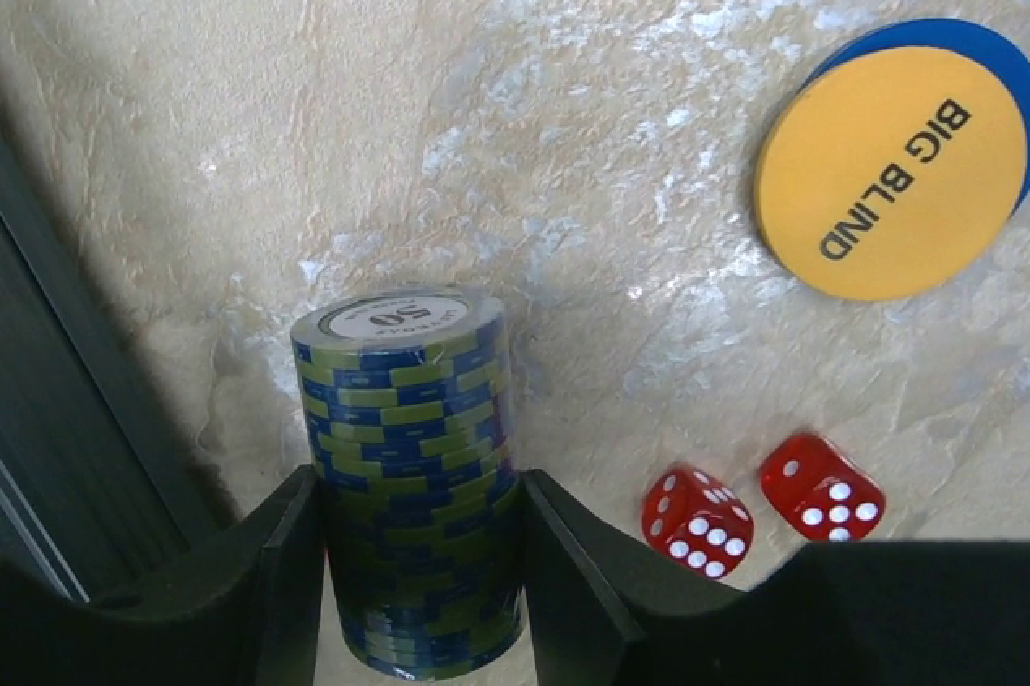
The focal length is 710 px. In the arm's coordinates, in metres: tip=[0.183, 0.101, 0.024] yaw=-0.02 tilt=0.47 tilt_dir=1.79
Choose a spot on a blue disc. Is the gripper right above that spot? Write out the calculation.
Blue disc: at (957, 36)
Going straight down, the gripper lands at: (426, 479)
Gap right in the image ≈ 0.096 m
Gap up in the image ≈ 0.087 m
Image right, in the arm's axes = (cos(yaw), sin(yaw)) = (cos(-0.02), sin(-0.02)) = (1.000, -0.020)
Image up, in the arm's axes = (-sin(yaw), cos(yaw)) = (0.020, 1.000)
Move = gap right · image right + gap up · image up = 0.096 · (1.000, -0.020) + 0.087 · (0.020, 1.000) = (0.098, 0.085) m
Goal = tip + move = (0.183, 0.101) + (0.098, 0.085) = (0.281, 0.186) m
Length of the move = √(0.098² + 0.085²) = 0.130 m
Lined up (within 0.02 m)? 0.130 ≥ 0.02, so no
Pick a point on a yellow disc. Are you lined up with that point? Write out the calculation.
Yellow disc: at (891, 171)
Going straight down, the gripper lands at: (426, 479)
Gap right in the image ≈ 0.088 m
Gap up in the image ≈ 0.063 m
Image right, in the arm's axes = (cos(yaw), sin(yaw)) = (cos(-0.02), sin(-0.02)) = (1.000, -0.020)
Image up, in the arm's axes = (-sin(yaw), cos(yaw)) = (0.020, 1.000)
Move = gap right · image right + gap up · image up = 0.088 · (1.000, -0.020) + 0.063 · (0.020, 1.000) = (0.089, 0.061) m
Goal = tip + move = (0.183, 0.101) + (0.089, 0.061) = (0.272, 0.162) m
Length of the move = √(0.089² + 0.061²) = 0.108 m
Lined up (within 0.02 m)? 0.108 ≥ 0.02, so no
